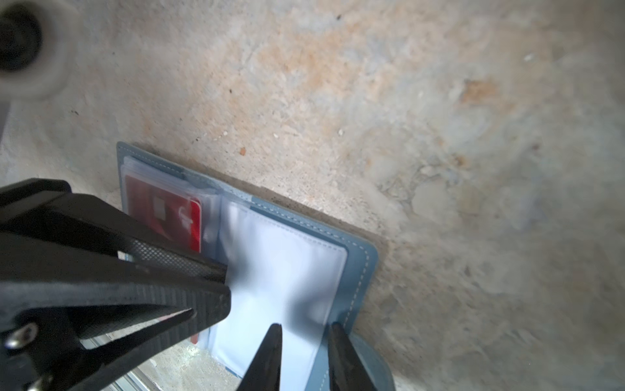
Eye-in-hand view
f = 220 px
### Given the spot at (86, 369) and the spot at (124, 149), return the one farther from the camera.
The spot at (124, 149)

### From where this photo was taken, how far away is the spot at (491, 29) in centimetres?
About 6.0 cm

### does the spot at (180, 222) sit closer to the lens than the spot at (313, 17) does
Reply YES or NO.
NO

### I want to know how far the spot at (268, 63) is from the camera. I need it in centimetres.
About 8.9 cm

